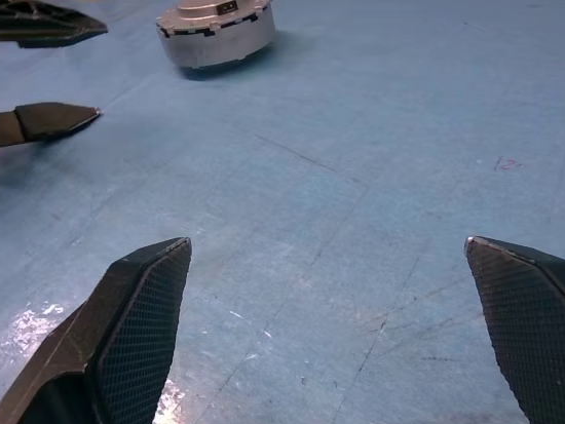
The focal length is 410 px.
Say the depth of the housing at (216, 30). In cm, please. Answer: Around 29.6 centimetres.
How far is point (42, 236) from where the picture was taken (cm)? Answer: Close to 22.4 centimetres.
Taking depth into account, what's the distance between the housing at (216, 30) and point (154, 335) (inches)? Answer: ~10.6 inches
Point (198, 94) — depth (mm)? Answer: Roughly 312 millimetres from the viewpoint.
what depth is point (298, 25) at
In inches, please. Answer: About 14.9 inches.
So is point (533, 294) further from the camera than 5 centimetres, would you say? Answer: Yes
